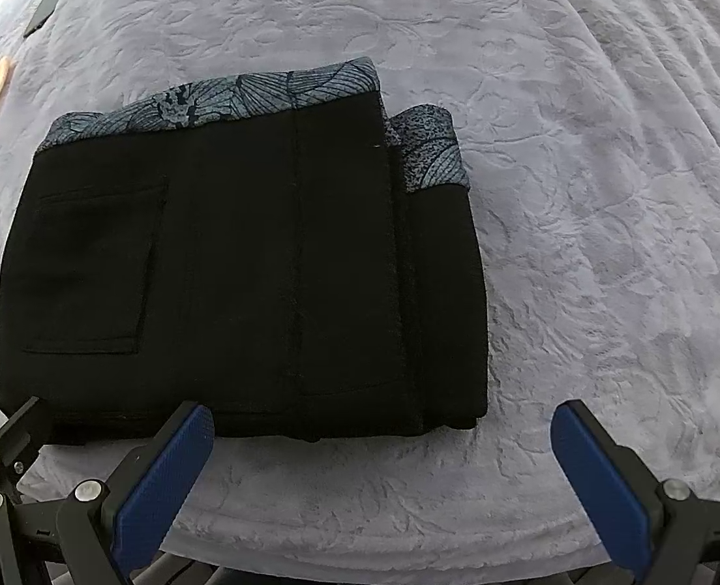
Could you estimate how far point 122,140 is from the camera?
0.667 ft

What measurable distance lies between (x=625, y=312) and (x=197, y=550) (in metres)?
0.308

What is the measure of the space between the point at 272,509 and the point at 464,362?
13.3cm

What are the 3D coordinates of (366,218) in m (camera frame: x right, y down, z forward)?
(0.003, -0.033, 0.180)

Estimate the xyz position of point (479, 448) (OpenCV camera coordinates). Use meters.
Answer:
(0.063, 0.084, 0.197)

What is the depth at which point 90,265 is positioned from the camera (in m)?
0.191

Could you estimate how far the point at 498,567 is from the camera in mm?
190

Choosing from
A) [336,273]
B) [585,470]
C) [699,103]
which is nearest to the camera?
[585,470]

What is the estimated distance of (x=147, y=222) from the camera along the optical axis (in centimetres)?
19.9

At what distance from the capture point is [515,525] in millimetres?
188

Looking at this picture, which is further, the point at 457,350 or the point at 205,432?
the point at 457,350

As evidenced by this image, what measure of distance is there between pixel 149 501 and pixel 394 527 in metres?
0.158

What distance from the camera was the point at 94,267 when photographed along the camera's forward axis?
0.627 ft

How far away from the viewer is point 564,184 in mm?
238

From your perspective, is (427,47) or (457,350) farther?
(427,47)

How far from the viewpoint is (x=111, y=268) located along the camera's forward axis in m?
0.191

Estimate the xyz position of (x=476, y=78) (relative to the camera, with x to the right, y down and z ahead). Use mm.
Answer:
(85, -161, 261)

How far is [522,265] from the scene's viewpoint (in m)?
0.225

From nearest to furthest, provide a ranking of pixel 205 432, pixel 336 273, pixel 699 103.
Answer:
pixel 205 432
pixel 336 273
pixel 699 103

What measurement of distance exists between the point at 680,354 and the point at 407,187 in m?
0.208

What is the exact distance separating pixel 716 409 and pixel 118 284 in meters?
0.386

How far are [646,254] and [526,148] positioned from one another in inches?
4.41
